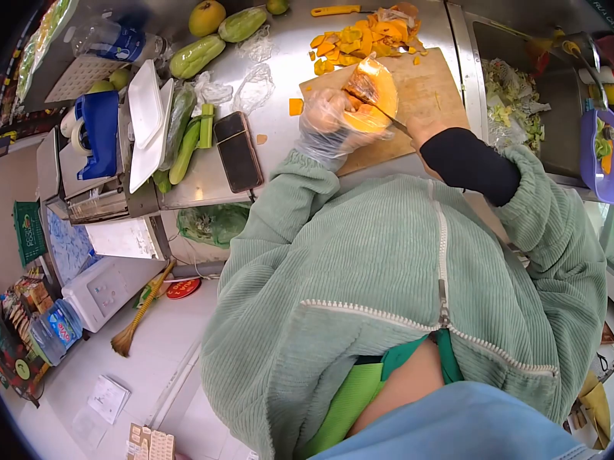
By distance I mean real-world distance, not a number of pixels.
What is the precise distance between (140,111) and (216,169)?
0.801ft

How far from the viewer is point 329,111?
0.292 meters

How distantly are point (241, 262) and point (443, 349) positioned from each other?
0.891 feet

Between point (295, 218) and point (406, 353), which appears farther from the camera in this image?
point (295, 218)

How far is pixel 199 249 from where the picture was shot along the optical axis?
164.2cm

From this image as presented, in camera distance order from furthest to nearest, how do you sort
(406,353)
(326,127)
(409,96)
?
(409,96) → (326,127) → (406,353)

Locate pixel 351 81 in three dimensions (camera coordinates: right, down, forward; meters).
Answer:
(0.062, -0.221, 0.294)

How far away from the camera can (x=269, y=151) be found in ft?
1.504

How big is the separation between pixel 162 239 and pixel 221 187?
0.261 meters

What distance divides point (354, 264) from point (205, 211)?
1259 millimetres

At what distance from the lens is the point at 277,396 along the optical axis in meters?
0.103

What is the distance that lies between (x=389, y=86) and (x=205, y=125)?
1.206 ft

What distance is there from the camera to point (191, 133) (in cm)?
43.7

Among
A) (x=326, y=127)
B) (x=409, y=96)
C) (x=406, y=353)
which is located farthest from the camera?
(x=409, y=96)

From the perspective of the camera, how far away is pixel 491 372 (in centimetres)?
10.3

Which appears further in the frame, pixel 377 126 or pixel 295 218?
pixel 295 218

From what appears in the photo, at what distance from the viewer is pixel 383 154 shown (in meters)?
0.411

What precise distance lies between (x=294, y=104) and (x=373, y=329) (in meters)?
0.418

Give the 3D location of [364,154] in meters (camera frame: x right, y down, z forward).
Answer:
(0.106, -0.139, 0.412)

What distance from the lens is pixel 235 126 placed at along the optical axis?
542 mm

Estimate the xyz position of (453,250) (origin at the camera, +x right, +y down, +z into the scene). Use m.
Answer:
(0.144, 0.020, 0.200)

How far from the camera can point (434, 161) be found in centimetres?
23.0
